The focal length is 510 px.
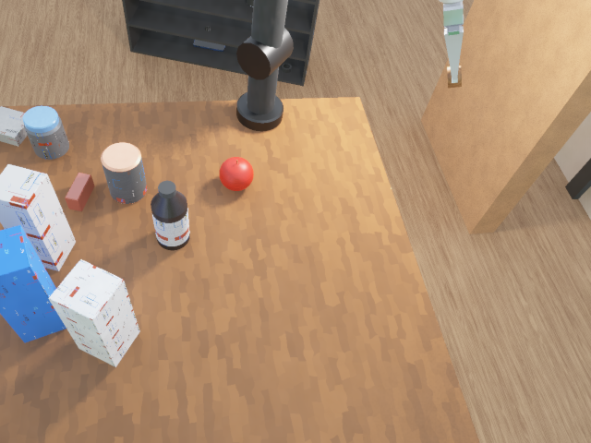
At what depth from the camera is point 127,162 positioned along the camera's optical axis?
38.10 inches

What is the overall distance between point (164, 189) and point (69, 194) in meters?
0.241

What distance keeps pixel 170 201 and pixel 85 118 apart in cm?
42.0

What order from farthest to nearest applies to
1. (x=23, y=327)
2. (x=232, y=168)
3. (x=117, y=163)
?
1. (x=232, y=168)
2. (x=117, y=163)
3. (x=23, y=327)

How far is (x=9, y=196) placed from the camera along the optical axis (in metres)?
0.784

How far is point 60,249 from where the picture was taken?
0.927 metres

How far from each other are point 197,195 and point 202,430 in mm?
473

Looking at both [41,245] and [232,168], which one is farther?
[232,168]

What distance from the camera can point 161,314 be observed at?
92.2 cm

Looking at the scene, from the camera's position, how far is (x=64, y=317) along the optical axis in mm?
756

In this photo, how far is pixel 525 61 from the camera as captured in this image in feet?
5.255

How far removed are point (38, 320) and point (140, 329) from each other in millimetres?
164

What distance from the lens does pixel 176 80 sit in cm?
229.5

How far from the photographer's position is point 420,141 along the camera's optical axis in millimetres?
2267

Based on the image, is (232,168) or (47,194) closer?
(47,194)

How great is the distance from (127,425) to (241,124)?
699 millimetres

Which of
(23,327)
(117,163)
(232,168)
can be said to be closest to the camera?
(23,327)

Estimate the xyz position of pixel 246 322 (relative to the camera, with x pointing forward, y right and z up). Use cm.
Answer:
(93.3, -9.0, -18.4)

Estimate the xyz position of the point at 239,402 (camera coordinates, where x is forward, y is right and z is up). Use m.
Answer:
(0.851, -0.093, -0.301)

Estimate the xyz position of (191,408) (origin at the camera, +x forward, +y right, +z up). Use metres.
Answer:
(0.837, -0.170, -0.305)

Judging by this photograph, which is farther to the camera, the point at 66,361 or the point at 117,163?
the point at 117,163

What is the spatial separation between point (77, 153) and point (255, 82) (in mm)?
414

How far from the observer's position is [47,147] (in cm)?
104.9
